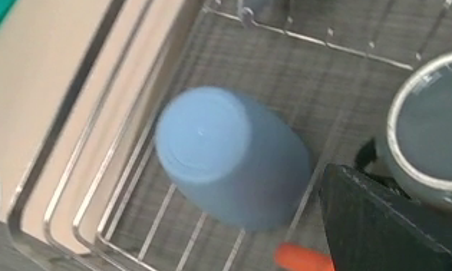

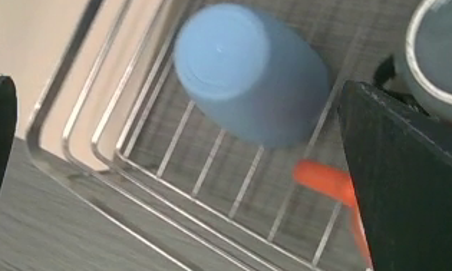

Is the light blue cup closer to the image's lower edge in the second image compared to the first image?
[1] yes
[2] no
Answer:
2
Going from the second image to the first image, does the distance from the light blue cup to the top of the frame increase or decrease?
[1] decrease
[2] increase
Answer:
2
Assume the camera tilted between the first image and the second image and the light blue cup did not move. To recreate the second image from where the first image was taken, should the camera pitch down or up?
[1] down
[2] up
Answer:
1
